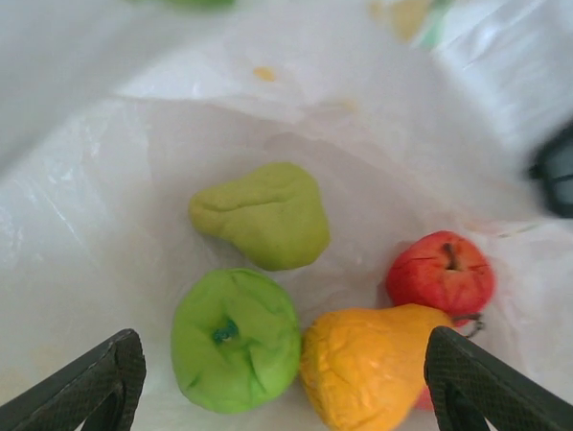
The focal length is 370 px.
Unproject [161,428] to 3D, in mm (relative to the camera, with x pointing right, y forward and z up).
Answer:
(-68, 200, -116)

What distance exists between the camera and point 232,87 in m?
0.302

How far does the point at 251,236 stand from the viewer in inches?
8.32

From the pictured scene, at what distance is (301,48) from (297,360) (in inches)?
10.72

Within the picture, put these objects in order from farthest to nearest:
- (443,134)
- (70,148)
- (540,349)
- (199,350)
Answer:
(443,134)
(540,349)
(70,148)
(199,350)

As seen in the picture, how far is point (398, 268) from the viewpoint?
0.238 m

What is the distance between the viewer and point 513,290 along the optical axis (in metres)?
0.297

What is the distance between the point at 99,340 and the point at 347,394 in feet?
0.458

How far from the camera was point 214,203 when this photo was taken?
0.704 feet

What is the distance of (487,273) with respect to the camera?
22.3 cm

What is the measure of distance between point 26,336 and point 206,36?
0.258 m

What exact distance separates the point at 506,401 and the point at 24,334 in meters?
0.229

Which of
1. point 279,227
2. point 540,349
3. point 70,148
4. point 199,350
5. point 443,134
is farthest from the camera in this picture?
point 443,134

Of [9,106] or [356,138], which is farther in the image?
[356,138]

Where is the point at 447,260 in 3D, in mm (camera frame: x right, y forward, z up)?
(95, 221, -26)

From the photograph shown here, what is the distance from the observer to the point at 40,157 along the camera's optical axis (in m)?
0.239

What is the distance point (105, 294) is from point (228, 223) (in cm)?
8.6

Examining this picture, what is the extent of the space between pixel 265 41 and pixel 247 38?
0.054 feet

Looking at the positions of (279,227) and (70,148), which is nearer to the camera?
(279,227)

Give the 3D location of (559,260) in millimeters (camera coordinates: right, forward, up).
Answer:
(234, 322, -39)

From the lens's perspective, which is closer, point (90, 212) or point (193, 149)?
point (90, 212)

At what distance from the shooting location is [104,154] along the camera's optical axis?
252mm

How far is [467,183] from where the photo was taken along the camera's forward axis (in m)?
0.328
